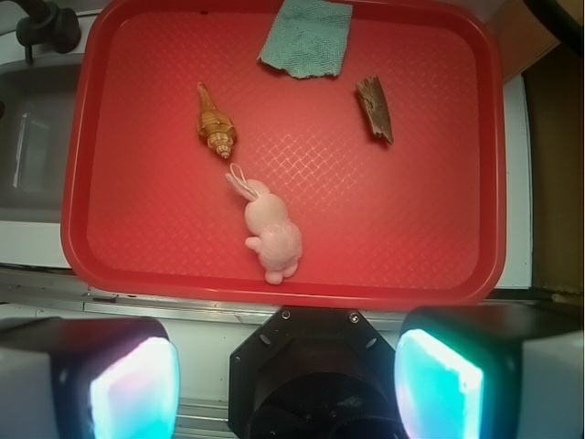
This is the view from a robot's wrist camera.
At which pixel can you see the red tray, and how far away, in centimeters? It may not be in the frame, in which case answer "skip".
(137,238), 27.8 centimetres
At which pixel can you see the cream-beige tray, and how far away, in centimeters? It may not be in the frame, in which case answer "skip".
skip
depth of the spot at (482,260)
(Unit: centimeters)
27.0 centimetres
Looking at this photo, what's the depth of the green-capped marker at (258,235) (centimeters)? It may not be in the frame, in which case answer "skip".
skip
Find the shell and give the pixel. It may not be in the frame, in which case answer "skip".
(213,124)
